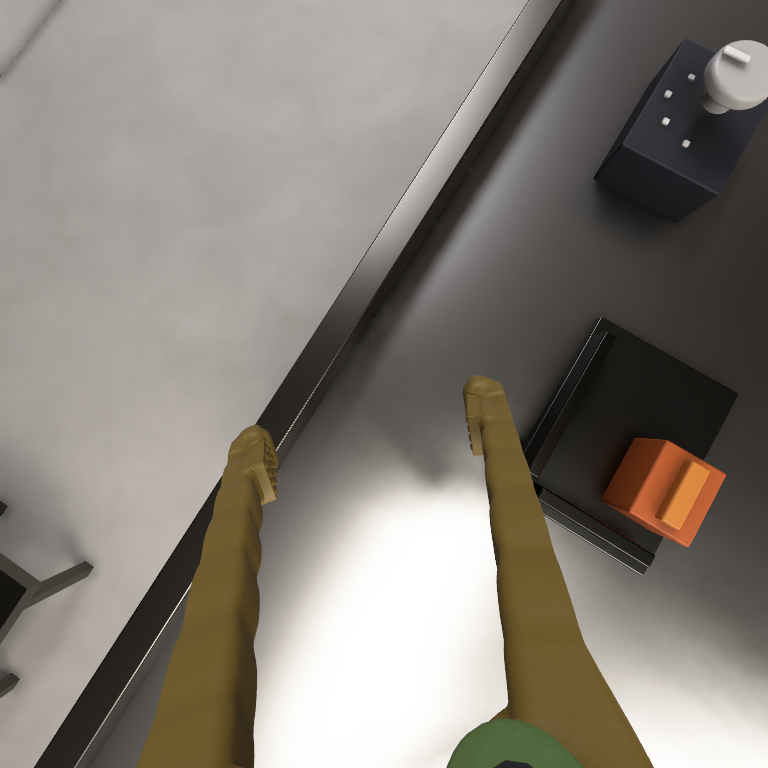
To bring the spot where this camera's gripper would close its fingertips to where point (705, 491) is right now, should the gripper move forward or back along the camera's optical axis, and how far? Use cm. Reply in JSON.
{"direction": "forward", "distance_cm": 10.7}

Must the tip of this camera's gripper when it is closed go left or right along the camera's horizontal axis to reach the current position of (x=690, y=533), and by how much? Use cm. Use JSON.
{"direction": "right", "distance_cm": 25.9}

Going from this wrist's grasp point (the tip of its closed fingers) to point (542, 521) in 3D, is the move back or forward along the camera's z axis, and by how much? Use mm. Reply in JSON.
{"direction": "back", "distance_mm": 97}

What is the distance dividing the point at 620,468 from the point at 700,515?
0.062 m

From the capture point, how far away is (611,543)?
29.0cm

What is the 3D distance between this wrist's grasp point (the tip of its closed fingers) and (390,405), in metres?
0.173

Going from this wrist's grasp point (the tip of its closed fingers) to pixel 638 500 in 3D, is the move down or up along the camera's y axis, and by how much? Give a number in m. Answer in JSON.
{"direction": "down", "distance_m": 0.077}

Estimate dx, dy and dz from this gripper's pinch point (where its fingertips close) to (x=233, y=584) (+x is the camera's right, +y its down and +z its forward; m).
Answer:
(-0.027, 0.027, -0.094)

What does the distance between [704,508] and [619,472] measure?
0.061 m

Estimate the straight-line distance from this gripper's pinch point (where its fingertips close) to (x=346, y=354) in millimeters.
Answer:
166

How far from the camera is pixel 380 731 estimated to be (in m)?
0.314

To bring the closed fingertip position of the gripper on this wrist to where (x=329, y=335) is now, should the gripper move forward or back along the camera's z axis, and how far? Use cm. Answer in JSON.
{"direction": "forward", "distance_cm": 13.0}

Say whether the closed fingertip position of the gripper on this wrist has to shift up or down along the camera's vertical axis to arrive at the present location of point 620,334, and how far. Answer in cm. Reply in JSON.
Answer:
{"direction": "up", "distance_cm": 6.9}

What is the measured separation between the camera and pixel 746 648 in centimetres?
31.4

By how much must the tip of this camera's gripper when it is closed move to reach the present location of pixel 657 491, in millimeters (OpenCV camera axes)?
(235, 70, 108)

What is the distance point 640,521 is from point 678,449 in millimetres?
70

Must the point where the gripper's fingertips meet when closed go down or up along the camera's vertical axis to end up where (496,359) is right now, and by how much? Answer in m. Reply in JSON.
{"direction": "up", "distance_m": 0.045}

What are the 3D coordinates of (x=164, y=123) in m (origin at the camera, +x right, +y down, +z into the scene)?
(-0.900, -1.068, 1.380)

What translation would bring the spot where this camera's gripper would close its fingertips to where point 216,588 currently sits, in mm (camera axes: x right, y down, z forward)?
(-31, 28, -95)

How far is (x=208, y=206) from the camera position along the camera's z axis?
52.70 inches
